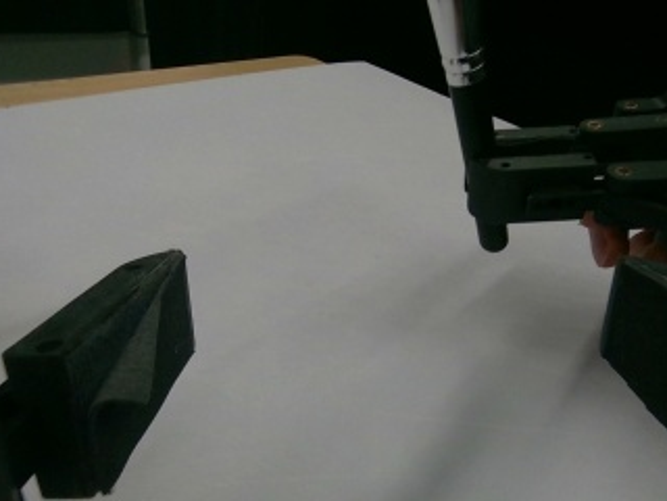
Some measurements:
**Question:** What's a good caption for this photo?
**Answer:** Dark gripper jaws are open over a white surface, with a black and silver rod-like object held upright beyond them.

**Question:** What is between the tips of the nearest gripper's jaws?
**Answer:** Nothing; they're open and empty.

**Question:** Which one's further back, the surface at (213, 138) or the surface at (384, 232)? Format: JSON
**Answer:** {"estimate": "surface at (213, 138)"}

**Question:** From where this photo was taken, how far away is the brush handle at (476, 115) (mm)? Format: JSON
**Answer:** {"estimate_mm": 145}

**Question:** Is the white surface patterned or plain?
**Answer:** It is plain, with only soft shadows across it.

